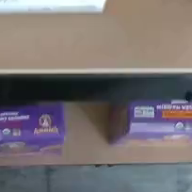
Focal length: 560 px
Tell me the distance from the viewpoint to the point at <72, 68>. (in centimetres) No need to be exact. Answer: 27
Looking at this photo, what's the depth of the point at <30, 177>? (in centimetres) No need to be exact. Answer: 97
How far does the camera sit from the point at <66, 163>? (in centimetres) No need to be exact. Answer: 93
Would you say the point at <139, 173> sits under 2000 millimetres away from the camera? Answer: Yes.
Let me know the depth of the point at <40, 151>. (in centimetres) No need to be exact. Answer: 84
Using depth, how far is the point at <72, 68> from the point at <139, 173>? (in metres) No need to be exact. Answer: 0.73
